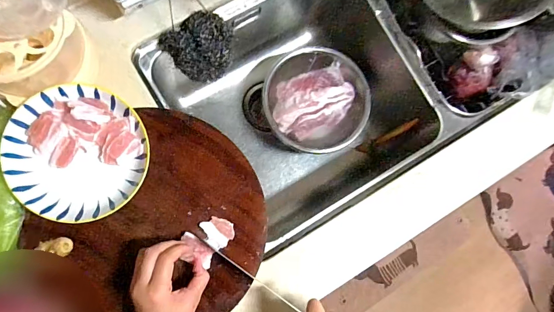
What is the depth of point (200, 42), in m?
0.53
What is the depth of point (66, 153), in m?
0.44
